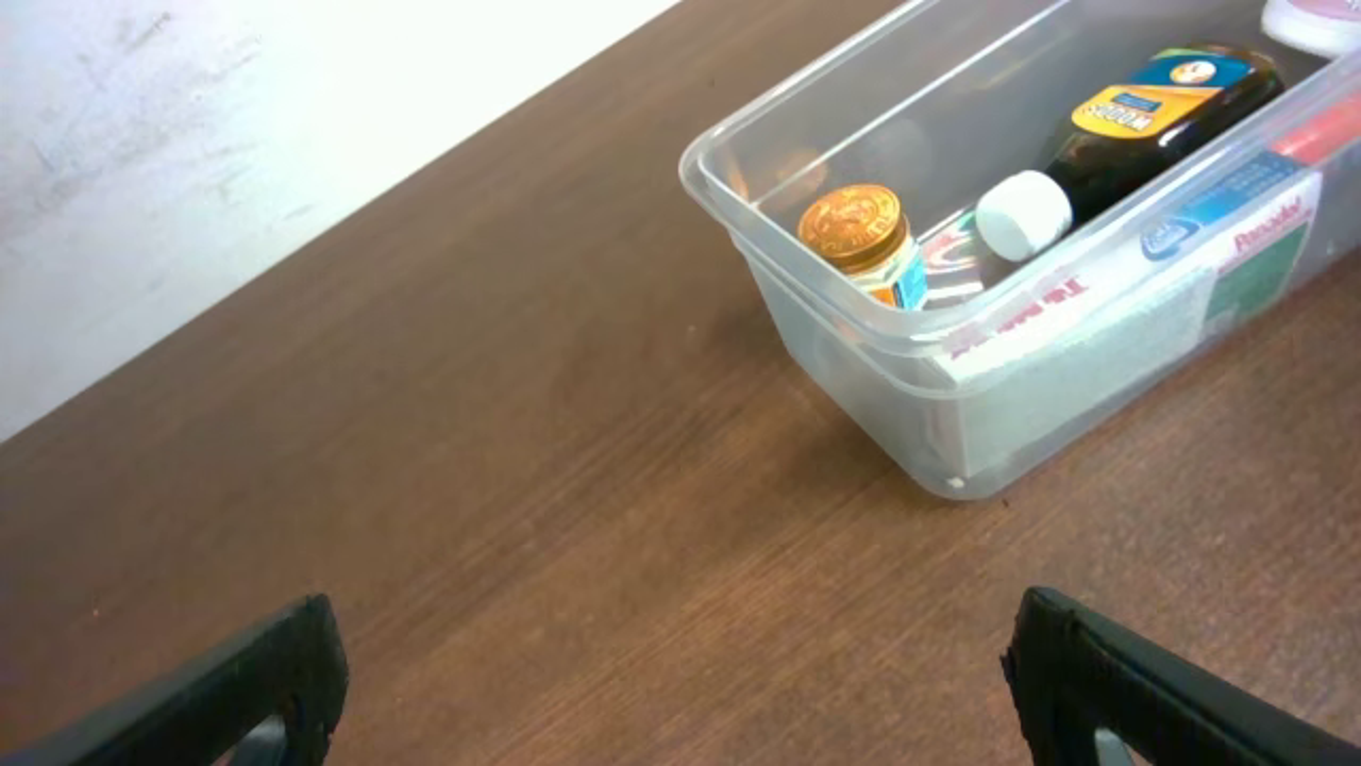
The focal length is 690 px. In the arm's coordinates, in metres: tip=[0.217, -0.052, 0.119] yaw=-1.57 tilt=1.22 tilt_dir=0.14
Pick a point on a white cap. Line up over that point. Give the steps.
White cap: pixel (1023, 213)
Spot straight below the gripper: below the image
Offset right in the image: about 0.101 m
Offset up in the image: about 0.183 m
Image right, in the arm's axes = (cos(yaw), sin(yaw)) = (cos(-1.57), sin(-1.57)) = (0.001, -1.000)
Image up, in the arm's axes = (-sin(yaw), cos(yaw)) = (1.000, 0.001)
Move = offset right * image right + offset up * image up = 0.101 * (0.001, -1.000) + 0.183 * (1.000, 0.001) = (0.183, -0.101) m
Target = tip + move = (0.217, -0.052) + (0.183, -0.101) = (0.400, -0.153) m
Length of the move = sqrt(0.183^2 + (-0.101)^2) = 0.209 m
Lined up before moving (within 0.02 m)? 0.209 >= 0.02, so no
